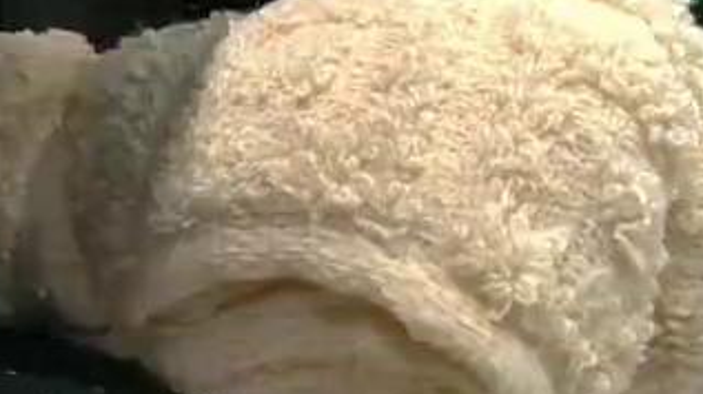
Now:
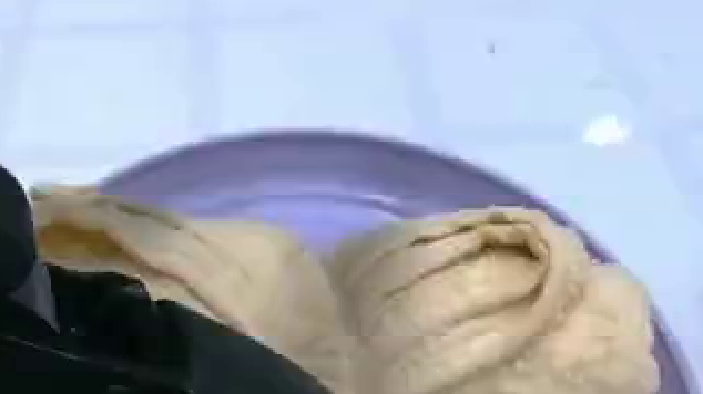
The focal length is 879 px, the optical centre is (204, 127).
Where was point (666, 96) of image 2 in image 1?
out of view
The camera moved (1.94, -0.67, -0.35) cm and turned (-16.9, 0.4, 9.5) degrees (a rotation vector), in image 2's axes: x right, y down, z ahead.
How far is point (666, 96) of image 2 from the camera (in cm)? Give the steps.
Match in image 1: out of view, so can't triangulate
Depth by eye ~ 34.9 cm
